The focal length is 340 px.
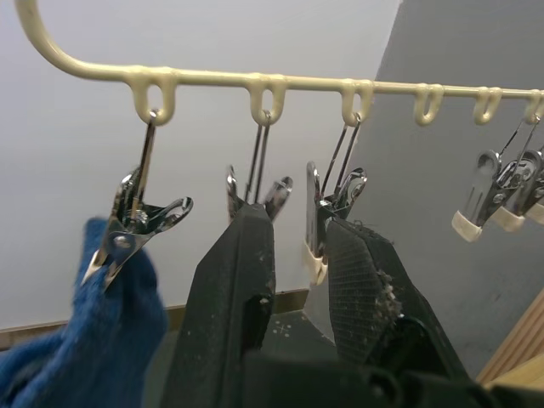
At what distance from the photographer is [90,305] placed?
4.50 inches

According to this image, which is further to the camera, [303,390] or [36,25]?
[36,25]

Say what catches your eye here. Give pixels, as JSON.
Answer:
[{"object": "clip", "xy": [136, 223]}]

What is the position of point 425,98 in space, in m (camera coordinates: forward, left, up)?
(0.184, -0.085, 0.058)

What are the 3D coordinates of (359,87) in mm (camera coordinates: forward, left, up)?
(162, -42, 56)

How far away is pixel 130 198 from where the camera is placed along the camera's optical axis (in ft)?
0.436

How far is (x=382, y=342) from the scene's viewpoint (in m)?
0.065

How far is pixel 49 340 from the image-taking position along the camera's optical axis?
4.47 inches

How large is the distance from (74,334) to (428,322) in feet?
0.350

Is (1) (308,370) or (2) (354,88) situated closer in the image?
(1) (308,370)

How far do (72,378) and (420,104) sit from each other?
201mm

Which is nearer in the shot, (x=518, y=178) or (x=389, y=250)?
(x=389, y=250)

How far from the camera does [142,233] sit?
0.442 ft

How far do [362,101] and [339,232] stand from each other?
10.0 centimetres

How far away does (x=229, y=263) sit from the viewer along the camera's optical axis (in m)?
0.072

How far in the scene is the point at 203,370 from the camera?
57 millimetres

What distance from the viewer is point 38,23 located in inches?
4.43
